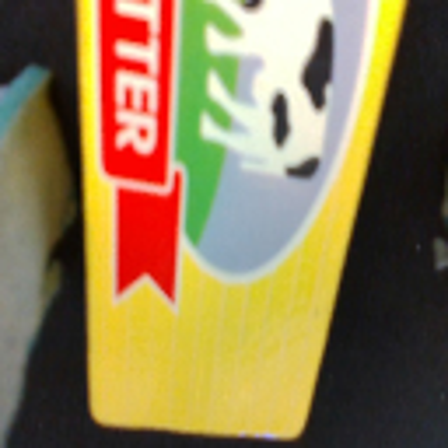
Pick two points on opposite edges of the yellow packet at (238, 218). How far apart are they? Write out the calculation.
Real size ≈ 3.4 cm
Opposite edges: (85, 218), (351, 218)
Size in the image = 351 - 85 = 266 px
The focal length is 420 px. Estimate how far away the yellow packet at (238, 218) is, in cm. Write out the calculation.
Depth = focal length * real size / size in the image = 420 * 3.4 / 266 = 5.4 cm
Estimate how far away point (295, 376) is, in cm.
6.3
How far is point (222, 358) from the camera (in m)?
0.062
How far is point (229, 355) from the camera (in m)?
0.062
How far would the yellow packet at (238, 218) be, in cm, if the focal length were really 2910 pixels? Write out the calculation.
Depth = focal length * real size / size in the image = 2910 * 3.4 / 266 = 37.2 cm
